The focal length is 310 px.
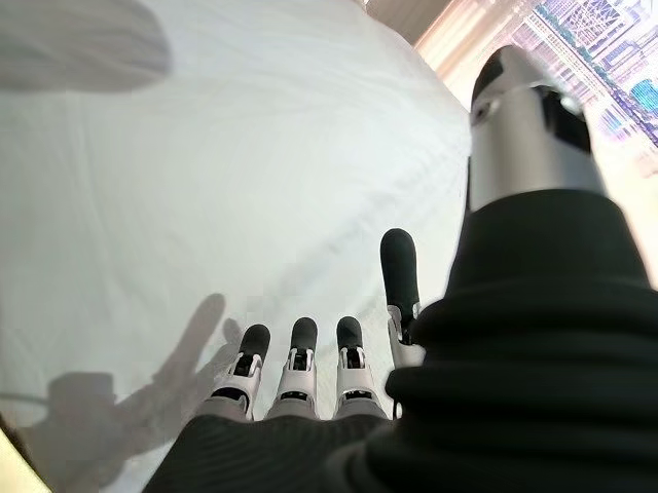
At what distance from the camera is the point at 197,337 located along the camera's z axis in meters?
0.195

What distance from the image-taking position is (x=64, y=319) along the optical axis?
0.554 feet

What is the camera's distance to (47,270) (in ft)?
0.573

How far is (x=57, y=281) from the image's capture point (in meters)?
0.174

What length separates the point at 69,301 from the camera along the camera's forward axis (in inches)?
6.82
